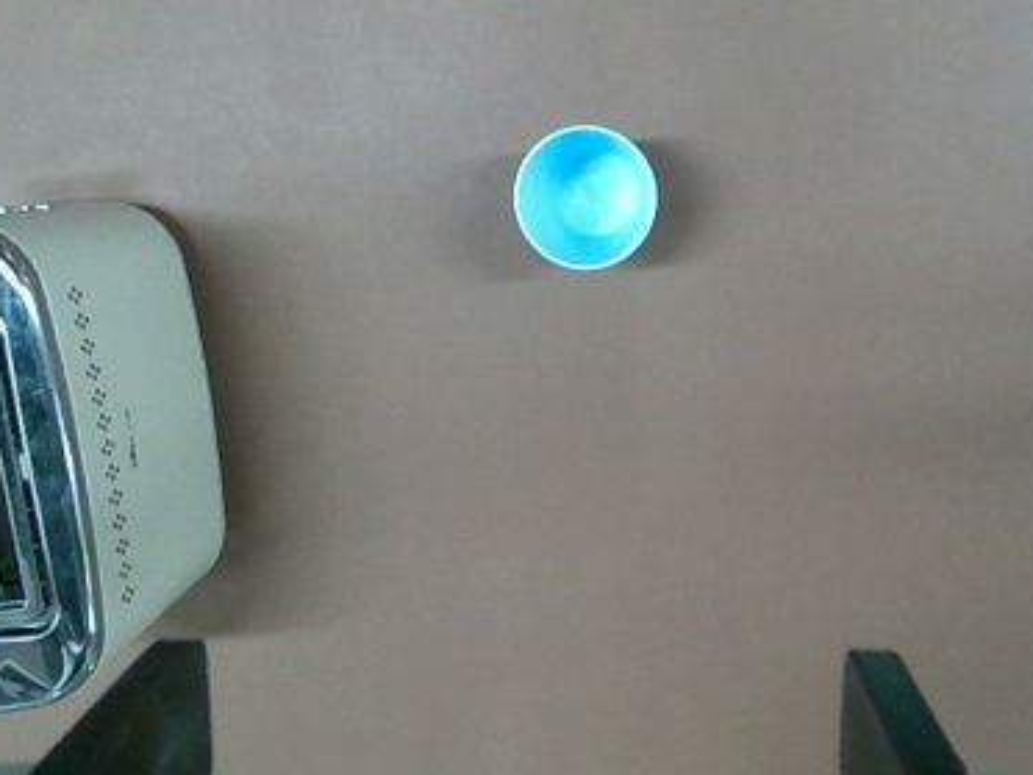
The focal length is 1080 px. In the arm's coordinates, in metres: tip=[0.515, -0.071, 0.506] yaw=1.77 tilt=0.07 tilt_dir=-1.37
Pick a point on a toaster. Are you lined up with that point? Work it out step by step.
Toaster: pixel (26, 343)
Spot straight below the gripper: (636, 327)
Gap right in the image ≈ -0.286 m
Gap up in the image ≈ 0.016 m
Image right, in the arm's axes = (cos(yaw), sin(yaw)) = (cos(1.77), sin(1.77)) = (-0.198, 0.980)
Image up, in the arm's axes = (-sin(yaw), cos(yaw)) = (-0.980, -0.198)
Move = gap right * image right + gap up * image up = -0.286 * (-0.198, 0.980) + 0.016 * (-0.980, -0.198) = (0.041, -0.283) m
Target = tip + move = (0.515, -0.071) + (0.041, -0.283) = (0.556, -0.354) m
Distance to move = sqrt(0.041^2 + (-0.283)^2) = 0.286 m
Lined up (within 0.02 m)? 0.286 >= 0.02, so no
